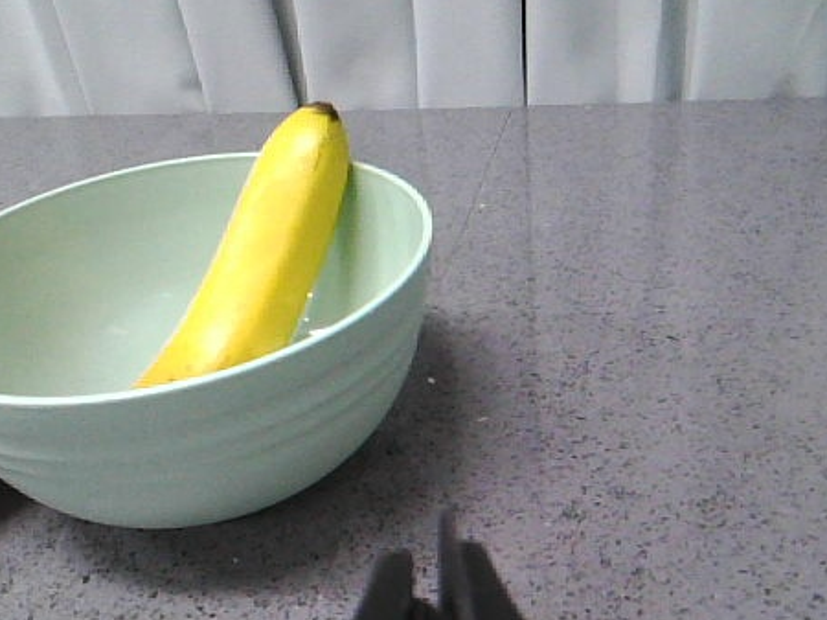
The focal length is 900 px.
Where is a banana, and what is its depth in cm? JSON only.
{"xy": [249, 300], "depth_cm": 37.0}
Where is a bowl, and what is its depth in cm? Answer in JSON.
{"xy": [24, 328], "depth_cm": 38.8}
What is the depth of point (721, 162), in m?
0.609
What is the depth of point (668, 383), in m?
0.404
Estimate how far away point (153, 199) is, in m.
0.420
